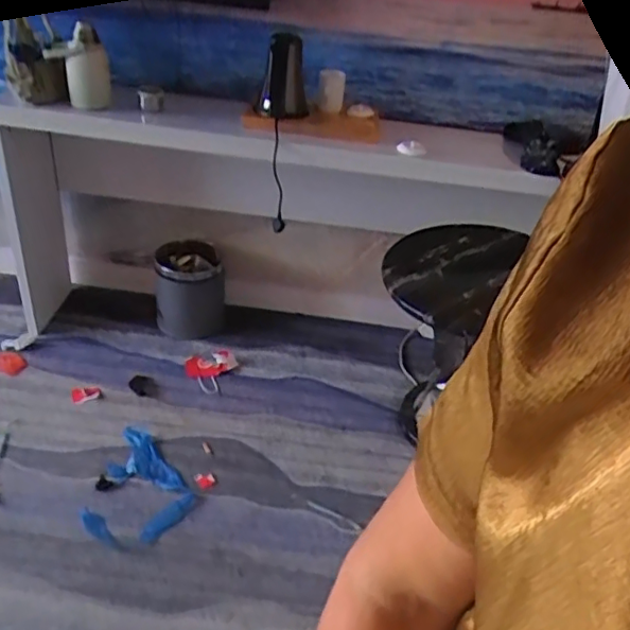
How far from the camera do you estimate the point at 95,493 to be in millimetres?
1479

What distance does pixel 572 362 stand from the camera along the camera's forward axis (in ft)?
0.72

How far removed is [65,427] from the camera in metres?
1.69

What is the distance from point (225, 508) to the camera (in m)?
1.53

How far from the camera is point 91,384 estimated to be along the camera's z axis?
6.086 ft

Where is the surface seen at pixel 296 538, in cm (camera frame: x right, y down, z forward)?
(-4.5, 53.6, 146.9)

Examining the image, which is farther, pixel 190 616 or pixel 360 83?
pixel 360 83

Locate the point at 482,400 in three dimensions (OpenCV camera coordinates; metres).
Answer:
(0.083, 0.043, 0.305)

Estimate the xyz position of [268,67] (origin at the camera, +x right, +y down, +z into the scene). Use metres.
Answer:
(-0.129, -0.690, 1.706)

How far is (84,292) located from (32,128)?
2.419ft

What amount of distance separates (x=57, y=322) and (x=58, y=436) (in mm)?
510

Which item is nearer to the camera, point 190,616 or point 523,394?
point 523,394

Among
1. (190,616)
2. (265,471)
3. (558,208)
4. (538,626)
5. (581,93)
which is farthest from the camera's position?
(581,93)

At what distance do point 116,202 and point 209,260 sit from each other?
13.87 inches

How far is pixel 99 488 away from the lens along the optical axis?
149.8 centimetres

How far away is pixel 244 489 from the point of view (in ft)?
5.18

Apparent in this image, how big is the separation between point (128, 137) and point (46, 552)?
3.373 feet

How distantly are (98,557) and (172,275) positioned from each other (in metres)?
0.88

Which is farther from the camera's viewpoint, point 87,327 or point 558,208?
point 87,327

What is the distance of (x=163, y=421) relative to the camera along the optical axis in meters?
1.77

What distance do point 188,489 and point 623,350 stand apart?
4.865 ft

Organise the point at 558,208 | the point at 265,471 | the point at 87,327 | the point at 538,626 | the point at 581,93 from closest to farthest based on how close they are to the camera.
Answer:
1. the point at 538,626
2. the point at 558,208
3. the point at 265,471
4. the point at 581,93
5. the point at 87,327

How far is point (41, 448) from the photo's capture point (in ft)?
5.31
